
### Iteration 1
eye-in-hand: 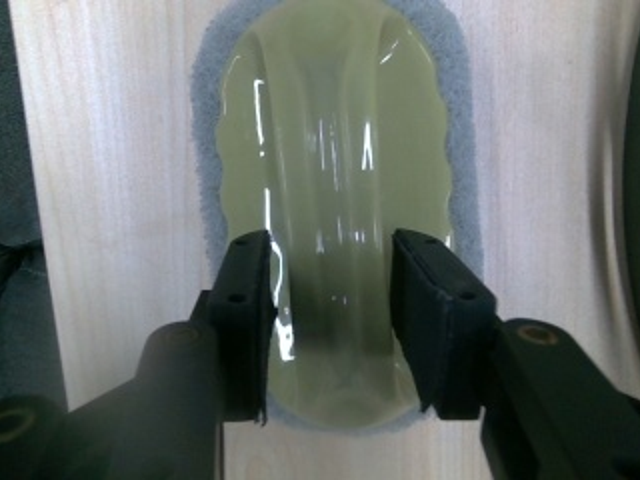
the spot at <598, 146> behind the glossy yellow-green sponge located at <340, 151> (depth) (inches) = 1.5
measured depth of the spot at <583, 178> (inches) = 5.6

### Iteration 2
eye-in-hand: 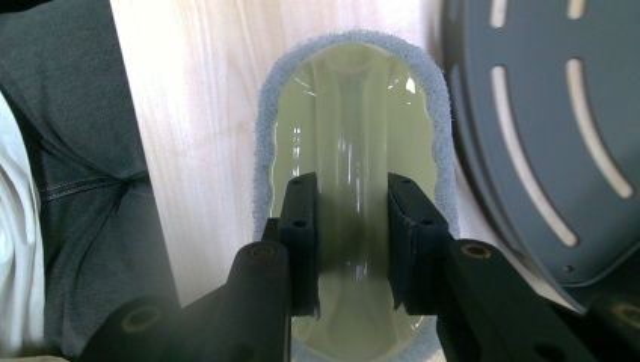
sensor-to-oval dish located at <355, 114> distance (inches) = 3.6
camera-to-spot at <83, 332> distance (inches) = 11.7
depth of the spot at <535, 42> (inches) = 7.2
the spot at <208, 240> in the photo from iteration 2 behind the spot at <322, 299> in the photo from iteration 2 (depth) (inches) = 5.4

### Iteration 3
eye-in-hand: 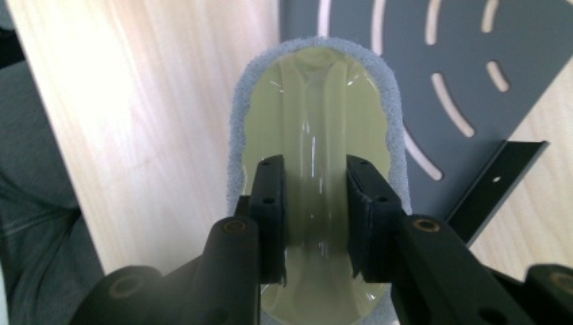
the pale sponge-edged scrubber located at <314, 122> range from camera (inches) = 3.6
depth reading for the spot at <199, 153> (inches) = 9.4
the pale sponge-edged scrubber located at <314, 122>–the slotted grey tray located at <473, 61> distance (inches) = 7.6
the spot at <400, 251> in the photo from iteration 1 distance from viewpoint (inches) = 3.8
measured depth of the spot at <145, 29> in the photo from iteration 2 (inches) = 8.2
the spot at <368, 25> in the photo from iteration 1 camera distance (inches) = 3.9
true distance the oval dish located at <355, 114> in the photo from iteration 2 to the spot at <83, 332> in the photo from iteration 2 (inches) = 13.5
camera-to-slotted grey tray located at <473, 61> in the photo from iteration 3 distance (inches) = 8.6
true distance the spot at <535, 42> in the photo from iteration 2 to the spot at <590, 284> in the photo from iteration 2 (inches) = 5.9
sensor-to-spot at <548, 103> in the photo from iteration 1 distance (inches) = 5.5
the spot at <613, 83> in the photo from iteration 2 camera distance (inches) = 7.2
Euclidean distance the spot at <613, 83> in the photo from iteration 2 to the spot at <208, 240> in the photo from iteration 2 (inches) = 10.3
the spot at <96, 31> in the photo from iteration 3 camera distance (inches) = 9.2
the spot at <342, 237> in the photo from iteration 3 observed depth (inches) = 3.5
